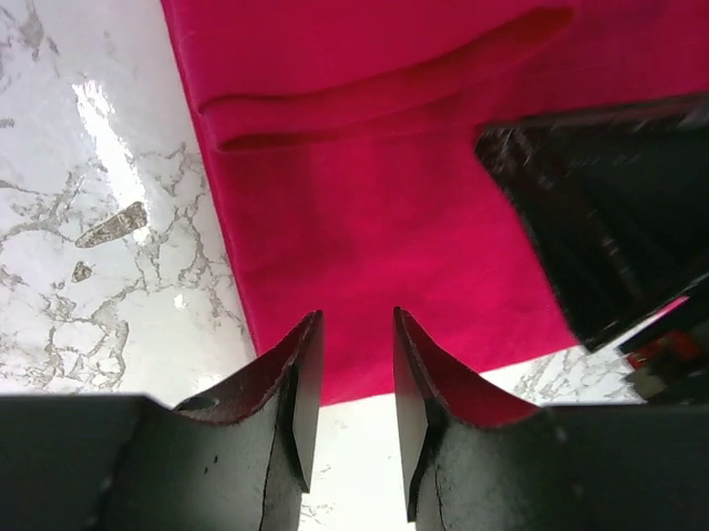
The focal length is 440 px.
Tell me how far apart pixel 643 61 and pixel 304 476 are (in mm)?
180

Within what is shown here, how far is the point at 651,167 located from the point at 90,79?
0.153 m

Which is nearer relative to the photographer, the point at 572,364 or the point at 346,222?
the point at 346,222

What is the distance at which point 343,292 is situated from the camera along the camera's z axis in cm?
17.6

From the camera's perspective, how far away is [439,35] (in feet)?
0.399

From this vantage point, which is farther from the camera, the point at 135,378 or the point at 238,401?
the point at 135,378

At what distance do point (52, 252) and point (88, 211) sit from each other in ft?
0.065

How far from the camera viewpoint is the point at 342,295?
0.578 ft

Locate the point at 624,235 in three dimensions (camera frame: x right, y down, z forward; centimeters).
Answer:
(6.8, -0.8, 11.1)

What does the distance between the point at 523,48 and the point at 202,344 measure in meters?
0.158

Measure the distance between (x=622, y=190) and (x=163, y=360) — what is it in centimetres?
17.3

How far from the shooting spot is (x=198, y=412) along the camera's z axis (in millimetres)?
67

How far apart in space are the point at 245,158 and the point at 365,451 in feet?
0.588

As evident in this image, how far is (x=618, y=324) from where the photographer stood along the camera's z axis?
0.111m

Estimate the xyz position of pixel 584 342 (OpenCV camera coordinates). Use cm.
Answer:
(6.0, 2.0, 11.7)

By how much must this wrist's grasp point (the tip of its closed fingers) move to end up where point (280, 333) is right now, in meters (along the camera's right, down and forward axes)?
(-0.031, 0.008, 0.026)

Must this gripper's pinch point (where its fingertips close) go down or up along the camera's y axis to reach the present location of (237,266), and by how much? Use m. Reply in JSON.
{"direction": "up", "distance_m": 0.019}

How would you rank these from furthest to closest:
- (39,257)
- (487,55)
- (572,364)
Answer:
1. (572,364)
2. (39,257)
3. (487,55)

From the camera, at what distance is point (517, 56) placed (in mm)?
126

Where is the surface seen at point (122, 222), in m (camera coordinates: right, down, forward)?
(-0.082, -0.015, 0.148)

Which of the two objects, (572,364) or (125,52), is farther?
(572,364)

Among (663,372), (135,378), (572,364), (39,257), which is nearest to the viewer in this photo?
(663,372)

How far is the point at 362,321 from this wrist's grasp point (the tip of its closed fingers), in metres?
0.035

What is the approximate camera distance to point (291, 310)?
17.2 centimetres

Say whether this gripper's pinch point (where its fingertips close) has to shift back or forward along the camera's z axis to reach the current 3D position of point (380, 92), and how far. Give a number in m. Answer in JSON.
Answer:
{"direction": "back", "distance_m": 0.021}

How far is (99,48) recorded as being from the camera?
0.404 ft

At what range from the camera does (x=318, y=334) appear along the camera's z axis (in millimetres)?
130
